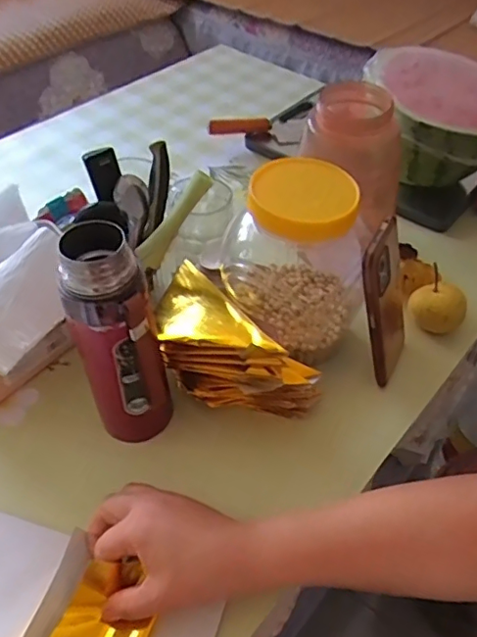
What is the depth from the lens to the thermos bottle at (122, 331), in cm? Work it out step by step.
Edges: (85, 220), (140, 441)
Actual size across the view: about 18.9 cm
Apparent size = sqrt((140 - 85)^2 + (441 - 220)^2) = 228 px
Focal length: about 560 px
Depth = focal length * actual size / apparent size = 560 * 18.9 / 228 = 46.4 cm
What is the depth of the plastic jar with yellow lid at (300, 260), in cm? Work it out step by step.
Edges: (302, 156), (302, 362)
Actual size across the view: about 20.2 cm
Apparent size = 362 - 156 = 206 px
Depth = focal length * actual size / apparent size = 560 * 20.2 / 206 = 54.9 cm
